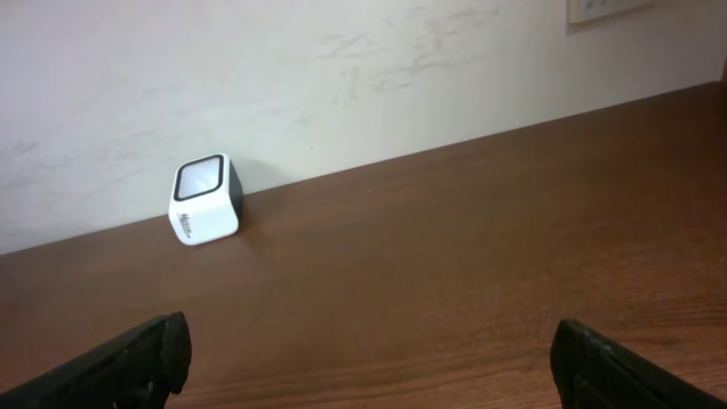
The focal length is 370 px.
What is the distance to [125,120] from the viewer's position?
0.58 metres

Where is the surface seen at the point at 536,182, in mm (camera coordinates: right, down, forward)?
(216, -26, 449)

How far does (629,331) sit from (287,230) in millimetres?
382

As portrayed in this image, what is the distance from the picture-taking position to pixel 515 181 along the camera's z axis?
0.46 metres

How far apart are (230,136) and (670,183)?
1.917 feet

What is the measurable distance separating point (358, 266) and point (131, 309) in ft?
0.91

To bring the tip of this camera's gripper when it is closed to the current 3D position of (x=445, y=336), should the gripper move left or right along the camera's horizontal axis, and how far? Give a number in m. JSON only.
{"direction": "right", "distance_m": 0.068}

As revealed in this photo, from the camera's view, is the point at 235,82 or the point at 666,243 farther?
the point at 235,82

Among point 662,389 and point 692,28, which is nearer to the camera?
point 662,389

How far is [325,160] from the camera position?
61.6cm

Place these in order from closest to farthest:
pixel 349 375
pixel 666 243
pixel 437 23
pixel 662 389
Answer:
pixel 662 389, pixel 349 375, pixel 666 243, pixel 437 23

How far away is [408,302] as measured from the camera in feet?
1.09

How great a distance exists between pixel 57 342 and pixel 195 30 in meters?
0.43

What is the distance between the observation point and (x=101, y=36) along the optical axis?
52.0cm

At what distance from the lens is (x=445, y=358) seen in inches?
10.83

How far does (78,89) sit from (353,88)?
418 mm

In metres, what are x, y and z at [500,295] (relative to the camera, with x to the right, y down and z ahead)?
(0.120, 0.079, 0.314)

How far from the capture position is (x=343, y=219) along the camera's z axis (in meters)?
0.49

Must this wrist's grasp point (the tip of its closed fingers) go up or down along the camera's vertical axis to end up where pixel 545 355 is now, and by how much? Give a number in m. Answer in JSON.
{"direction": "down", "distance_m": 0.072}

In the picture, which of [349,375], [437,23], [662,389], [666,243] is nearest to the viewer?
[662,389]

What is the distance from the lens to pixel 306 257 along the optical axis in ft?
1.43

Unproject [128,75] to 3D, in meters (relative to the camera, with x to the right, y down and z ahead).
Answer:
(-0.346, -0.191, 0.546)

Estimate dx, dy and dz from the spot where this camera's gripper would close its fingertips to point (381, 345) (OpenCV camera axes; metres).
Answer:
(0.017, 0.081, 0.205)

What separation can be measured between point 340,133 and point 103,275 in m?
0.40

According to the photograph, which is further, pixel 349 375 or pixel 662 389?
pixel 349 375

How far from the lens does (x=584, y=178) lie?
0.43 m

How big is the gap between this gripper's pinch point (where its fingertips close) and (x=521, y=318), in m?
0.24
